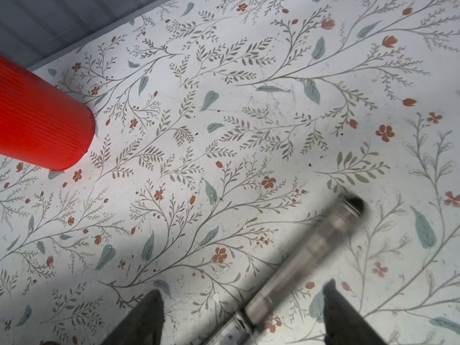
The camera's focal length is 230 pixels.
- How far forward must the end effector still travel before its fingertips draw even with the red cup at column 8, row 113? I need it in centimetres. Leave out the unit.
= 19.4
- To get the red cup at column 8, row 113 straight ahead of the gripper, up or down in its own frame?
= up
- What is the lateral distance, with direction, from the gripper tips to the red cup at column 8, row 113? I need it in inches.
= 10.1 to the left
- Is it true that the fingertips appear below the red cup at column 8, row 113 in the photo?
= yes
